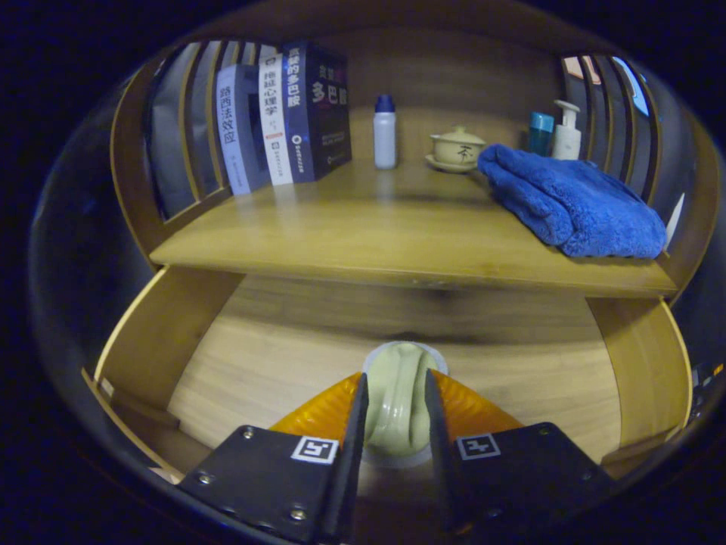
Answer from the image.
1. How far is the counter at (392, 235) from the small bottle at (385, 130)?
Around 22.3 cm, point to point.
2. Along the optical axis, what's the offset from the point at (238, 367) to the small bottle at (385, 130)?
Just about 6.8 cm.
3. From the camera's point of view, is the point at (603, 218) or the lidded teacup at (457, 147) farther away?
I'd go with the lidded teacup at (457, 147).
